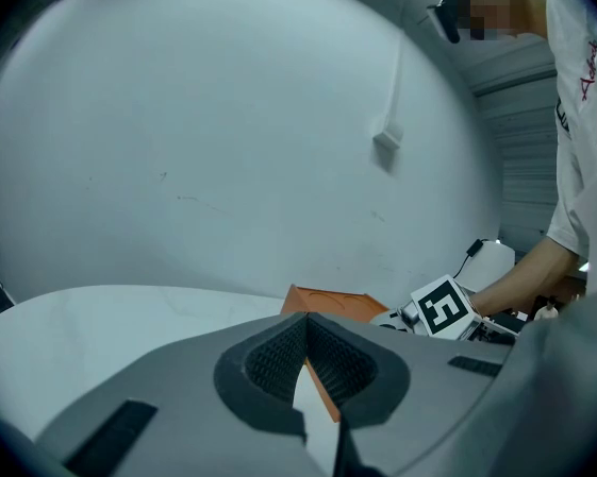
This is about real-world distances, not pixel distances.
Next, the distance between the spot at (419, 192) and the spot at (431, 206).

4.2 inches

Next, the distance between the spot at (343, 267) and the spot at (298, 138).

14.8 inches

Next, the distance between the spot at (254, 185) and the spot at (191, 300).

11.1 inches

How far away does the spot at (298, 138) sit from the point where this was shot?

14.3 inches

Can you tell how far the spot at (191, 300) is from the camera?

10.8 inches

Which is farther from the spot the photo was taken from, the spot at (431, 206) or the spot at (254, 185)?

the spot at (431, 206)

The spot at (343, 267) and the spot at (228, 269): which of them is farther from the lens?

the spot at (343, 267)

